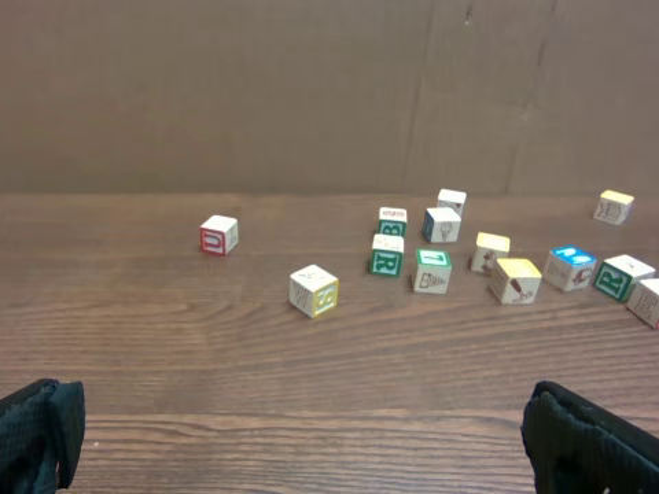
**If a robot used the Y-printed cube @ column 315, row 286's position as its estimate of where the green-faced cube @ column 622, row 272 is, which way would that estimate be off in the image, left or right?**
left

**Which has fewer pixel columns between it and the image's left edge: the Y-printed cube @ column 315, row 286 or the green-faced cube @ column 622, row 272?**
the Y-printed cube

